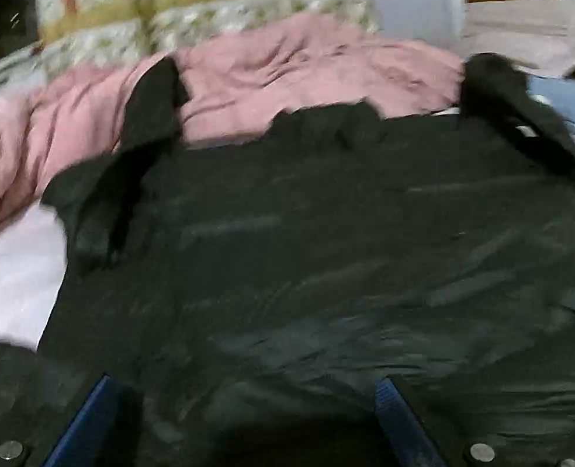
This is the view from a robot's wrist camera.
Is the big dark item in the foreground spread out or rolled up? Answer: It is spread out, with wrinkles across its surface.
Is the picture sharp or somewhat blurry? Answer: The picture is somewhat blurry, with soft detail throughout.
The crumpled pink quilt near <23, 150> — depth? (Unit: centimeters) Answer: 45.6 centimetres
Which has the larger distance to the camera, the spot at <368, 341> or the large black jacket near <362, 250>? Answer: The large black jacket near <362, 250>
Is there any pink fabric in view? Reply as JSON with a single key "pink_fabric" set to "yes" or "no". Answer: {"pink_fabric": "yes"}
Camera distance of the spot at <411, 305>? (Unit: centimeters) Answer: 17.5 centimetres
